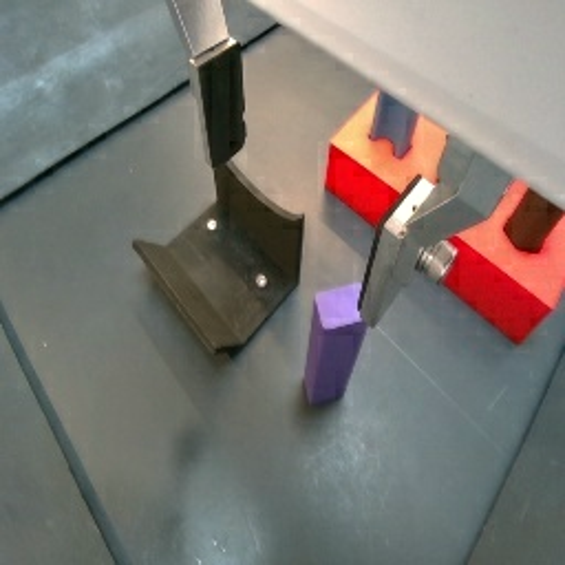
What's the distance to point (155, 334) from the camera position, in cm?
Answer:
Roughly 32.0 cm.
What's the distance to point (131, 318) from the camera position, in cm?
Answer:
Roughly 32.7 cm.
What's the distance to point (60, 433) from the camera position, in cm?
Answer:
Roughly 28.1 cm.
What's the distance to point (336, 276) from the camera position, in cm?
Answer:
Roughly 34.8 cm.
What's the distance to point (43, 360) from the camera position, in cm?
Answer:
Roughly 30.8 cm.
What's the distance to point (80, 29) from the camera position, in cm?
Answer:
Roughly 47.5 cm.
